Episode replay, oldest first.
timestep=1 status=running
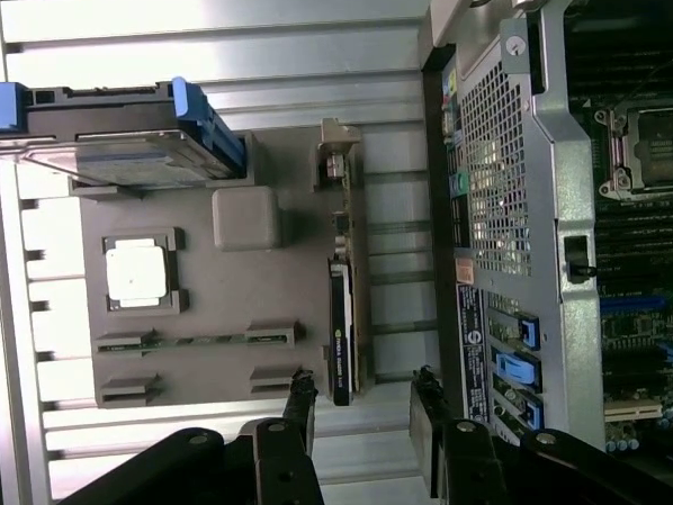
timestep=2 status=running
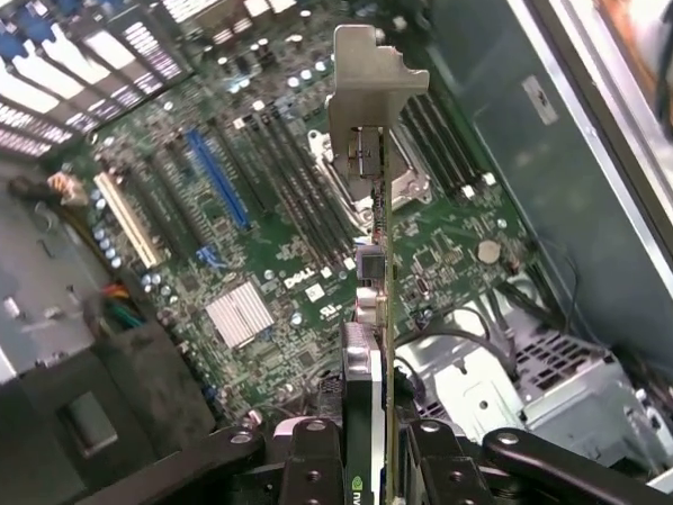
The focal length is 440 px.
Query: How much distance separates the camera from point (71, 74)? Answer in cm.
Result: Point (71, 74) sits about 29.6 cm away.
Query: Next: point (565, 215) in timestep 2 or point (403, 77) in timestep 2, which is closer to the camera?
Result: It looks like point (403, 77) in timestep 2 is nearer.
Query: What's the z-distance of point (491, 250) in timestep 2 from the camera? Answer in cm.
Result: Roughly 37.5 cm from the viewpoint.
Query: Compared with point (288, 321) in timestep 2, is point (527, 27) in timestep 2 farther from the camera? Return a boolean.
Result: false
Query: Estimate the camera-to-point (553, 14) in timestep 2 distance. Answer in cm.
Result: Looks like 23.0 cm.
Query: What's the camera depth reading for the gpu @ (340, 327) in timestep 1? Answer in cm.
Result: The camera is 26.9 cm from the gpu @ (340, 327) in timestep 1.
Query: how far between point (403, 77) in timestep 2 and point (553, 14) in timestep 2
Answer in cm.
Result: About 16.4 cm.
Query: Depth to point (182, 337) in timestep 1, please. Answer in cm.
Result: Around 34.3 cm.
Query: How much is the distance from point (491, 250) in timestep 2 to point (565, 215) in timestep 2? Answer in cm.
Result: Approximately 7.7 cm.
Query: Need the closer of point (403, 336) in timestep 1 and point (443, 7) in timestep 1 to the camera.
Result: Point (443, 7) in timestep 1, I think.
